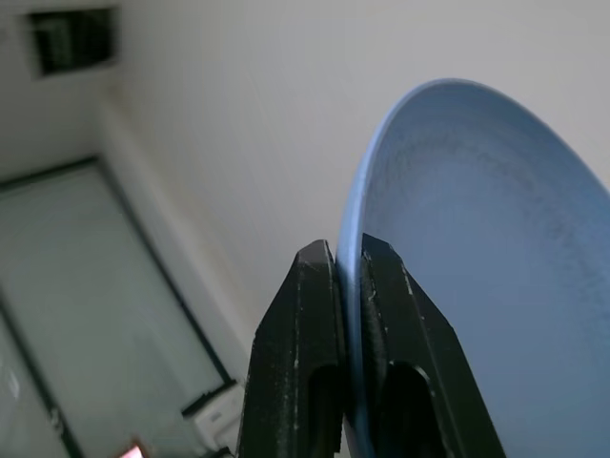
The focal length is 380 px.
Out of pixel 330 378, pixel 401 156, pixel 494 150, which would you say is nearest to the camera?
pixel 330 378

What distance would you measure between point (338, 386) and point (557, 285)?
169 millimetres

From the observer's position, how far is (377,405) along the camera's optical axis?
63 mm

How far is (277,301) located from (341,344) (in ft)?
0.044

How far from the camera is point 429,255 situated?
0.470ft

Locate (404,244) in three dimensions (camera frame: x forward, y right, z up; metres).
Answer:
(0.137, 0.038, -0.006)

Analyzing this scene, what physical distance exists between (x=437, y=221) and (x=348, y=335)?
0.299 ft

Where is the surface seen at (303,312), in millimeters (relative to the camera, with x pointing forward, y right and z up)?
(66, 1, -15)

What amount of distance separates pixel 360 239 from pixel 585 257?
17.8 cm

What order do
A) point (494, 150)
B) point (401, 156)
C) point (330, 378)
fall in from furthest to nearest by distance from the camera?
point (494, 150) → point (401, 156) → point (330, 378)

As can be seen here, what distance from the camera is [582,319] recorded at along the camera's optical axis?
183 millimetres

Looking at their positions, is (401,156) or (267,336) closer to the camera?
(267,336)

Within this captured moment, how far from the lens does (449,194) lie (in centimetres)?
15.3

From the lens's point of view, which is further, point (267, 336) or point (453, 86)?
point (453, 86)

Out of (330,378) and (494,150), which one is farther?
(494,150)

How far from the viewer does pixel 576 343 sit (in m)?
0.177

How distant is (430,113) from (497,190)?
5.9 centimetres

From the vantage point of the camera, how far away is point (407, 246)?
138 millimetres

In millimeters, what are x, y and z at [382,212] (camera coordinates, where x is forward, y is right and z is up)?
(128, 28, 5)

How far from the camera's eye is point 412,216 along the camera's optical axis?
0.141 m

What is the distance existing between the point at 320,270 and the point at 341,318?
0.010 metres

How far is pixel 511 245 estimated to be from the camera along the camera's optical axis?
0.170 m

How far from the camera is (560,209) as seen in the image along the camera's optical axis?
0.191m
